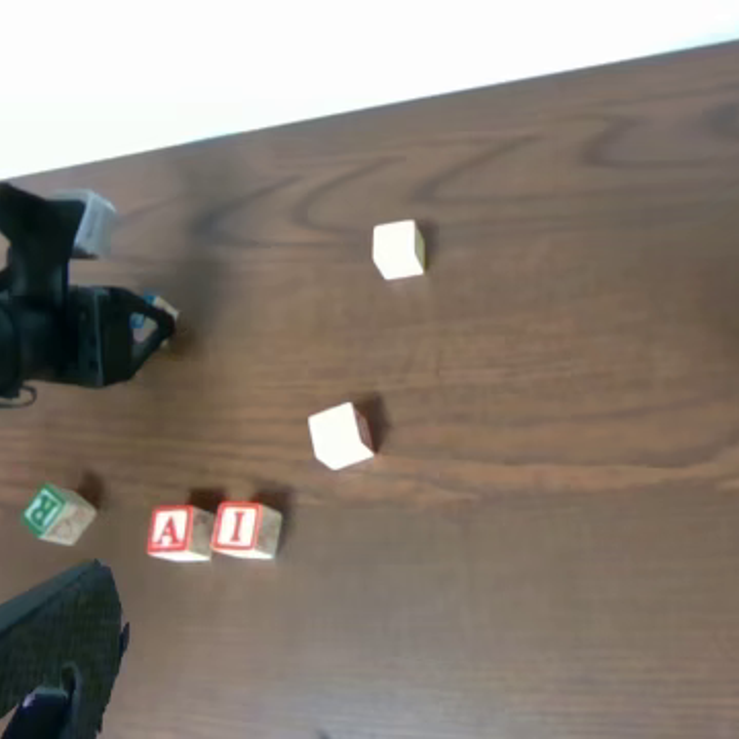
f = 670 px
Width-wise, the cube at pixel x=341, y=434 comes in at four centimetres.
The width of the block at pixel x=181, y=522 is four centimetres.
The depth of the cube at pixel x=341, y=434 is forty-three centimetres.
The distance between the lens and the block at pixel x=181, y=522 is forty-three centimetres.
